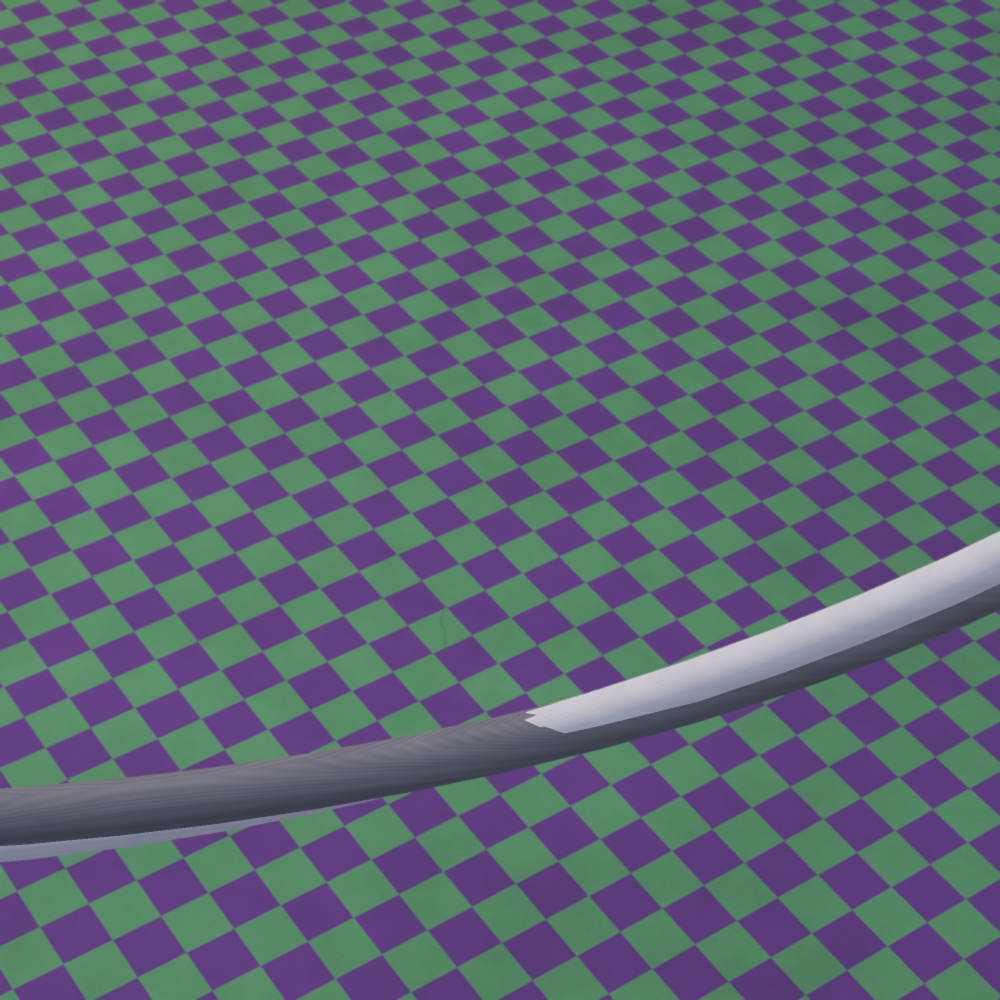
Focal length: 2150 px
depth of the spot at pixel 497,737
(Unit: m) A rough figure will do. 0.47 m
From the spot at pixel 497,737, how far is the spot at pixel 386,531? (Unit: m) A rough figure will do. 0.40 m
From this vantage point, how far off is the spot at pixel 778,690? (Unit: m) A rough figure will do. 0.47 m
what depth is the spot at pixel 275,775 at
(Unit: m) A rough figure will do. 0.47 m
